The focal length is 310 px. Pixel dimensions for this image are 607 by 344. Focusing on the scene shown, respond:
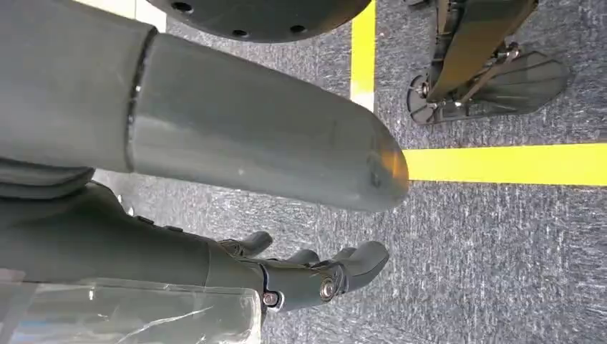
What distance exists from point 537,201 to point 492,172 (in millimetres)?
75

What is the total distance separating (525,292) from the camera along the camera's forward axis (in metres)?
0.479

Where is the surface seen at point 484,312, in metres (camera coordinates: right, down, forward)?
(0.303, 0.230, 0.515)

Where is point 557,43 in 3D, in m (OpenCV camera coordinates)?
(0.376, -0.196, 0.454)

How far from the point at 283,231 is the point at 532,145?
57.3 cm

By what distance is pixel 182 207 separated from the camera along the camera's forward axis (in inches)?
46.06

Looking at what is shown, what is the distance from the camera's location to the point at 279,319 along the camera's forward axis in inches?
32.28

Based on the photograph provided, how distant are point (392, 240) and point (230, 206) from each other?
1.774ft

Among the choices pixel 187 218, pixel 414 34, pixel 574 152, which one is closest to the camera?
pixel 574 152

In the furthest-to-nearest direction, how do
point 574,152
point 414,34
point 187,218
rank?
point 187,218 > point 414,34 > point 574,152

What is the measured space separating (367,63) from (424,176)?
0.898 ft

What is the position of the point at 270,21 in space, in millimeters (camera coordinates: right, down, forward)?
(-17, -77, 155)

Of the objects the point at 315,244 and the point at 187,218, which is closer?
the point at 315,244

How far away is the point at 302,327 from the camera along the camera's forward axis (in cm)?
77.2

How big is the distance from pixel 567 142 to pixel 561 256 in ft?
0.549

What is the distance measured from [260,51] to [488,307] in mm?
817

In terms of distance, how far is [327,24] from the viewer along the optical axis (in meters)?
0.159

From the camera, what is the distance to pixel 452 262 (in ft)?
1.804

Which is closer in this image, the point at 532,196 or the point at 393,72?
the point at 532,196

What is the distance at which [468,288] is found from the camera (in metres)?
0.531

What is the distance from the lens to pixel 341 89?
28.00 inches

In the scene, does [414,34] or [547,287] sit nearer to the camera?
[547,287]

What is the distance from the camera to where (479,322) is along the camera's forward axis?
0.519 meters
